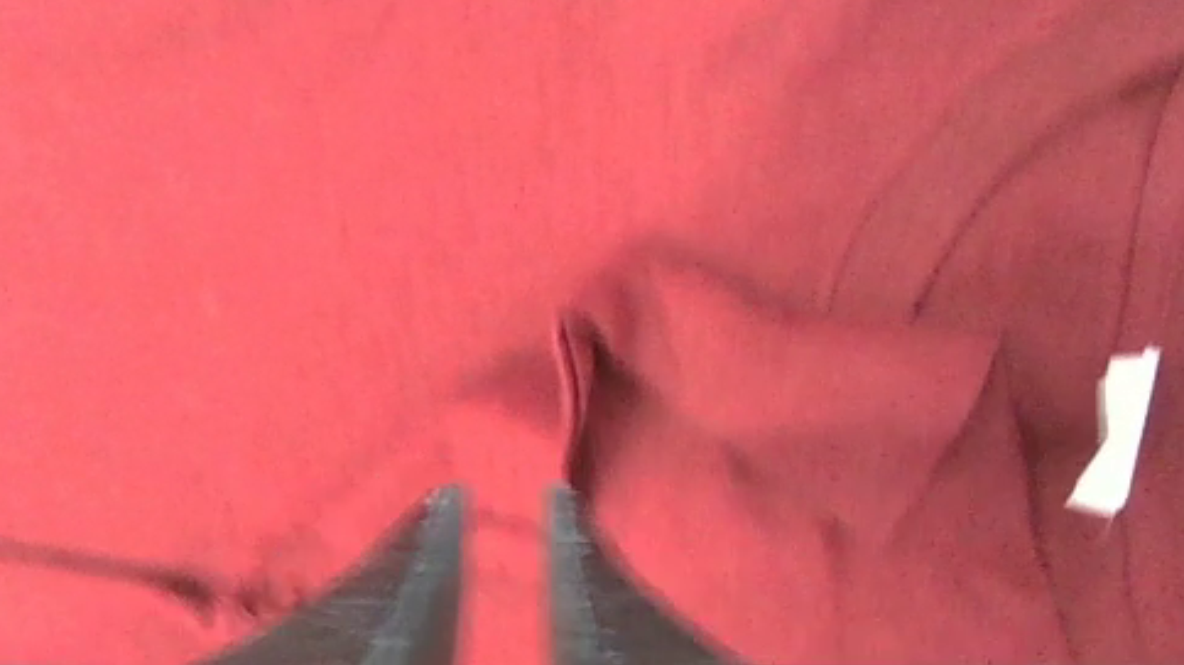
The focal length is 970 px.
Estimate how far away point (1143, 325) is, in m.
0.22
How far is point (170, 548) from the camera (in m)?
0.27
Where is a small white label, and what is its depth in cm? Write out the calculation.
Position in the image: (1123, 428)
Edge pixels: (1095, 510), (1138, 354)
Size in the image = sqrt((1138 - 1095)**2 + (510 - 354)**2) = 162 px
Real size ~ 3.7 cm
Depth = focal length * real size / size in the image = 970 * 3.7 / 162 = 22.2 cm
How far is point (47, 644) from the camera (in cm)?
28.6
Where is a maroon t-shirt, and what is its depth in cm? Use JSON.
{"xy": [226, 180], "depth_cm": 25.7}
